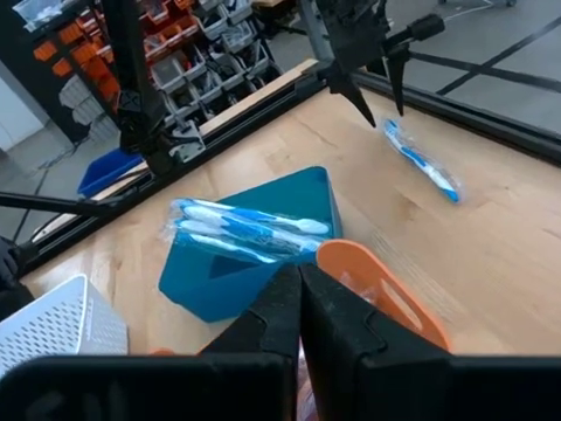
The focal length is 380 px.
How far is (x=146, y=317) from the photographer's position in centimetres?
45.1

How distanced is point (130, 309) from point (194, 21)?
191.1cm

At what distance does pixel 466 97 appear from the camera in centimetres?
197.8

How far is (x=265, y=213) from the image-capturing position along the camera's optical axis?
42.9cm

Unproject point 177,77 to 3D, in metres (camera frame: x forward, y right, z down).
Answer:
(2.086, -0.578, -0.739)

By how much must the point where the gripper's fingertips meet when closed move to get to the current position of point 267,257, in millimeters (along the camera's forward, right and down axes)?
(268, -18, 28)

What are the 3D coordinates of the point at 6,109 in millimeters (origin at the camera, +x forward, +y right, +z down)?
(4377, -3316, -1224)

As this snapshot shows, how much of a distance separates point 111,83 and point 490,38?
2.318 metres

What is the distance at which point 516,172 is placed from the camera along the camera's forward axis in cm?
37.7

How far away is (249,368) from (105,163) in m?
2.656

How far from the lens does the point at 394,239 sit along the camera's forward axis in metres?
0.381

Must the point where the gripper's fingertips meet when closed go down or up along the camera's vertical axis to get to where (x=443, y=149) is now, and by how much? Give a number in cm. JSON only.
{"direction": "up", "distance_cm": 9.0}

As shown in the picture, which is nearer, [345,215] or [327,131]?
[345,215]

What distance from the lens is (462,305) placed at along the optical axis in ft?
0.998

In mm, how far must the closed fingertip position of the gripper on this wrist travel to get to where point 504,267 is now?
269

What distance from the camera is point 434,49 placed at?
2.510m

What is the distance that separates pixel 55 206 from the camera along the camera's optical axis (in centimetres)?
64.4

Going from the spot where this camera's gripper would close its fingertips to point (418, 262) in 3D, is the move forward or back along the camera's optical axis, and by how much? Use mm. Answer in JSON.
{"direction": "forward", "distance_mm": 240}

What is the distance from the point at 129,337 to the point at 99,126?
2.495m

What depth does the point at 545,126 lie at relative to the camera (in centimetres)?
159.3

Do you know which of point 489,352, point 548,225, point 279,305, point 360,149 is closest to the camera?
point 279,305

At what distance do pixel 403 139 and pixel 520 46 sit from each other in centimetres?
212.5

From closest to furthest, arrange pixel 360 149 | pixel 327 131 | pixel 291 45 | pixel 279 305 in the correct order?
1. pixel 279 305
2. pixel 360 149
3. pixel 327 131
4. pixel 291 45

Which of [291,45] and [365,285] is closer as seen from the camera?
[365,285]

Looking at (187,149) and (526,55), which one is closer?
(187,149)

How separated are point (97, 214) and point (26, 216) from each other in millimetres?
3165

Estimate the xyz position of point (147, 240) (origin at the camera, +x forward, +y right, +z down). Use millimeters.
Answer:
(584, -209, 47)
